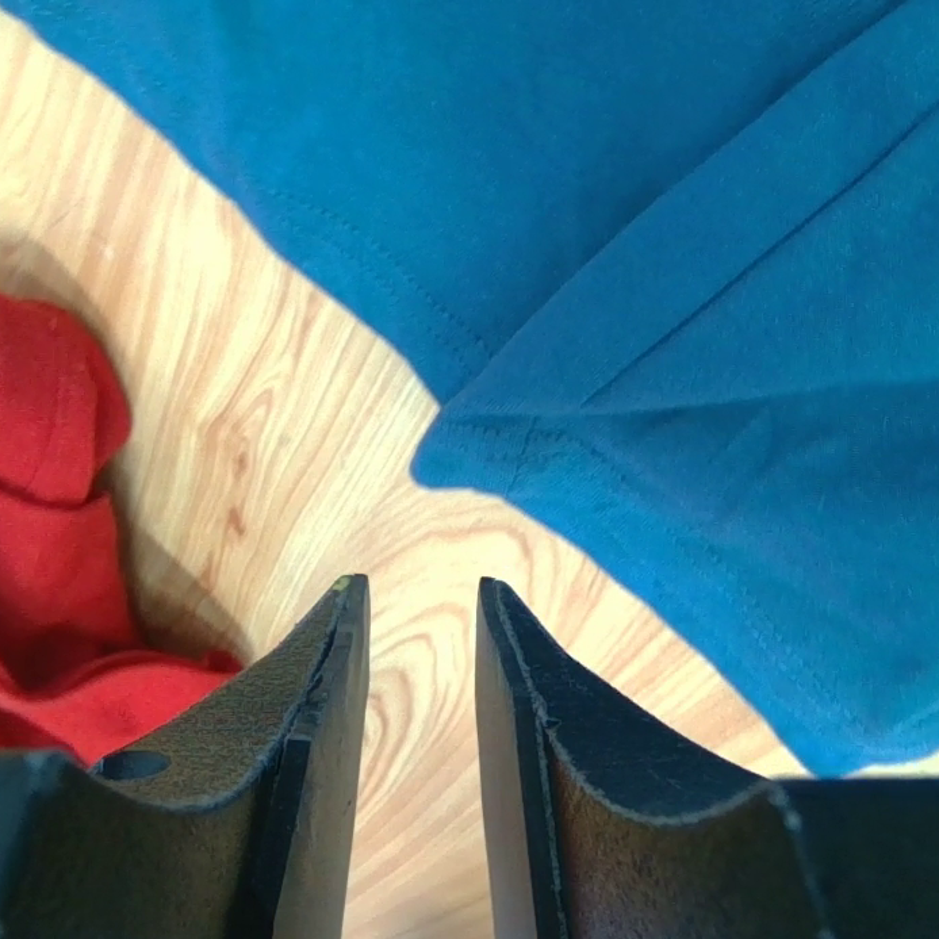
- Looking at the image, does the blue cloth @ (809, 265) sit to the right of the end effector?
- yes
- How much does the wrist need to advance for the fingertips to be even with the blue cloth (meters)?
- 0.040 m
